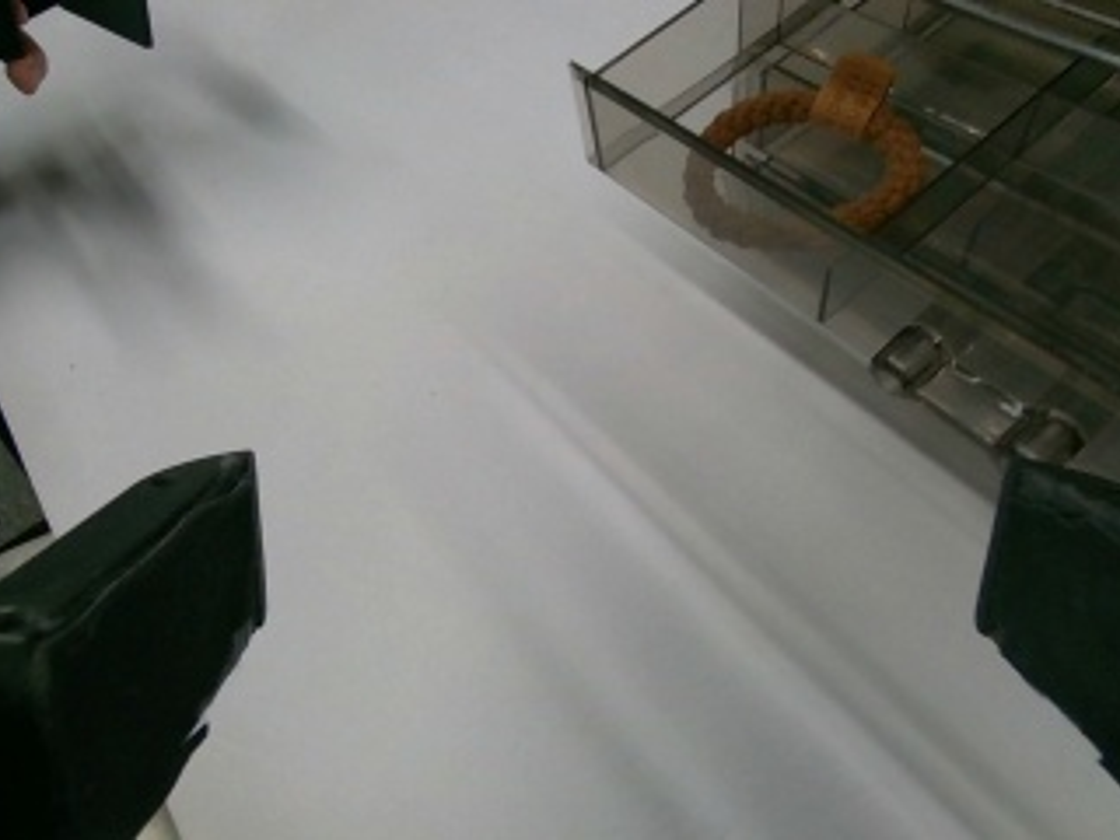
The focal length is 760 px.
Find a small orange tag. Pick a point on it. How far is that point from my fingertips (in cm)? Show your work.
Where the fingertips would meet: pixel (600, 478), depth ≈ 11.2 cm
Small orange tag: pixel (855, 96), depth ≈ 18.0 cm
Forward = object depth − fingertip depth = 18.0 − 11.2 = 6.8 cm
Right of the fingertips ≈ 6.6 cm
Down from the fingertips ≈ -8.6 cm
Total distance = √(forward² + right² + down²) = √(6.8² + 6.6² + (-8.6)²) = 12.8 cm
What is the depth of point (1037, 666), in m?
0.082
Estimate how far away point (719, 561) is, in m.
0.213
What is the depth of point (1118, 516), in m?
0.073
